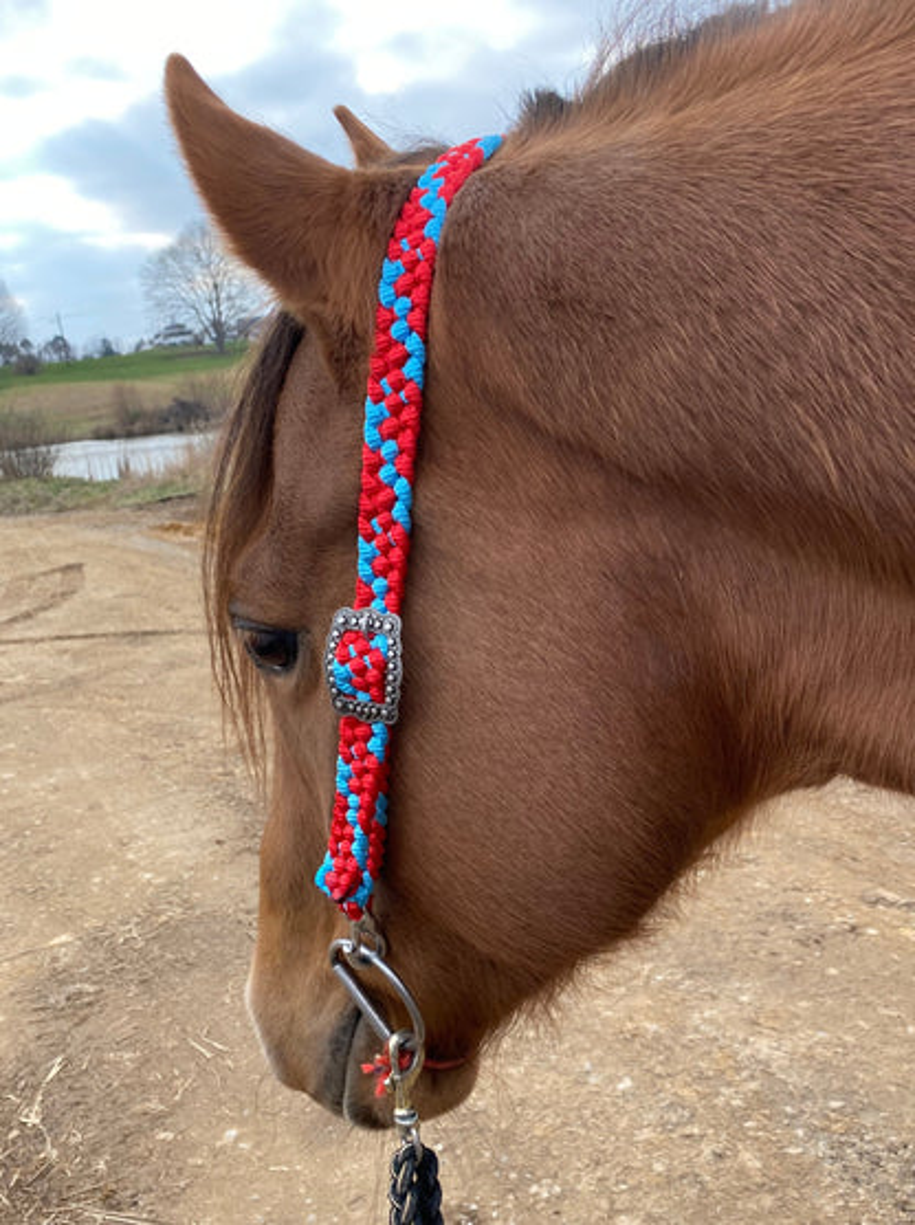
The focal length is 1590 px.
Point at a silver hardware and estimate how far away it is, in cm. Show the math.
Position in the image: (364, 1001)
Edges: (348, 940), (419, 1074)
Size in pixels = √((419 − 348)² + (1074 − 940)²) = 152 px
Physical size ≈ 9.3 cm
Distance from the camera = focal length × physical size ÷ size in pixels = 1590 × 9.3 ÷ 152 = 97.3 cm
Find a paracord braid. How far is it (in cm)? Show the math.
Position in the image: (388, 520)
Edges: (342, 909), (434, 163)
Size in pixels = √((434 − 342)² + (909 − 163)²) = 752 px
Physical size ≈ 41.0 cm
Distance from the camera = focal length × physical size ÷ size in pixels = 1590 × 41.0 ÷ 752 = 86.7 cm
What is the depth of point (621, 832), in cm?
86.4
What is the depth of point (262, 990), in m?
1.056
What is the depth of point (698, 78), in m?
0.850
